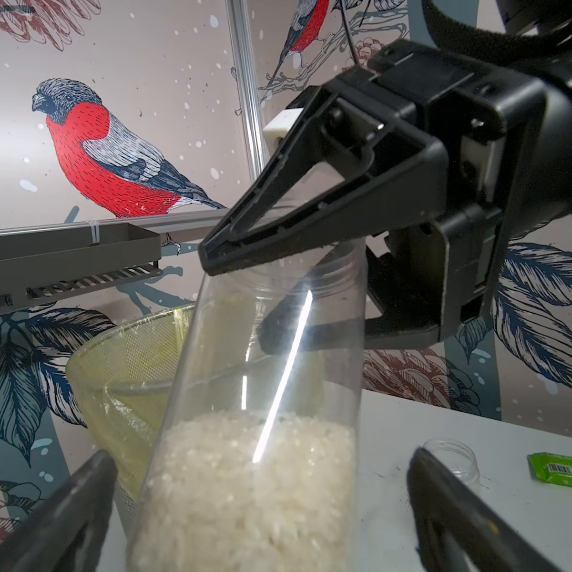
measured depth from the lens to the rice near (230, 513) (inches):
2.9
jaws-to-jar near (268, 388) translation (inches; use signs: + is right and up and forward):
0.1, 0.8, 0.3
